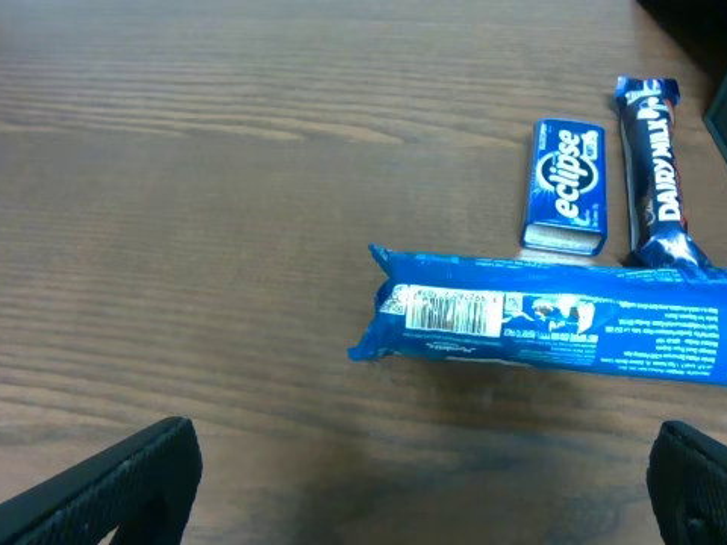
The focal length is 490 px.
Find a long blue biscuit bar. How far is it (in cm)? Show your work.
Position in the image: (677, 324)
Opposite edges: (585, 370), (594, 269)
Size in the image = √((594 − 585)² + (370 − 269)²) = 101 px
Physical size ≈ 3.9 cm
Distance = focal length × physical size ÷ size in the image = 490 × 3.9 ÷ 101 = 18.9 cm
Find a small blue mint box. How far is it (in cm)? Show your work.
Position in the image: (565, 214)
Opposite edges: (531, 182), (605, 191)
Size in the image = √((605 − 531)² + (191 − 182)²) = 75 px
Physical size ≈ 3.6 cm
Distance = focal length × physical size ÷ size in the image = 490 × 3.6 ÷ 75 = 23.5 cm
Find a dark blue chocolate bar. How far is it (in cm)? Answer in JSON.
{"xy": [647, 97], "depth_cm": 27.9}
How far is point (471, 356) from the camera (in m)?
0.193
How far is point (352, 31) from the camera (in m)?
0.375
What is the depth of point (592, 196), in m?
0.241
